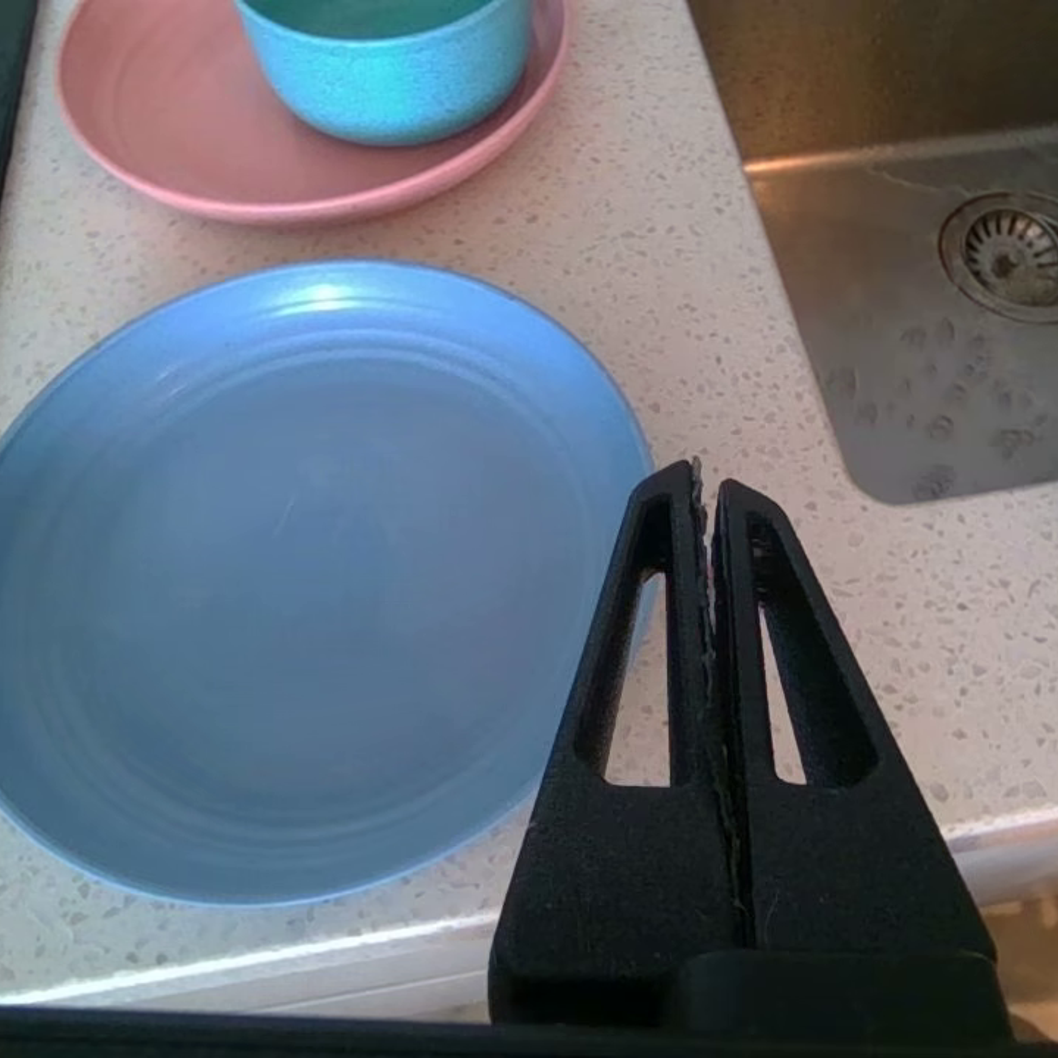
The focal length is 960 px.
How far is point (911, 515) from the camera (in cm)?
30.7
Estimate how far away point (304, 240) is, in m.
0.361
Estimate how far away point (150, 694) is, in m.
0.277
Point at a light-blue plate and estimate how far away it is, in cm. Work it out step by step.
Pixel: (291, 573)
Opposite edges: (157, 896), (388, 261)
Apparent size = sqrt((388 - 157)^2 + (896 - 261)^2) = 676 px
Physical size: about 20.4 cm
Distance from the camera = focal length * physical size / apparent size = 960 * 20.4 / 676 = 29.0 cm
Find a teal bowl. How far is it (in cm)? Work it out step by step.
Pixel: (382, 60)
Opposite edges: (265, 73), (520, 73)
Apparent size = 520 - 265 = 255 px
Physical size: about 9.5 cm
Distance from the camera = focal length * physical size / apparent size = 960 * 9.5 / 255 = 35.8 cm
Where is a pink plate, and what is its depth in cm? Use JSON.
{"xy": [175, 116], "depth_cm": 38.7}
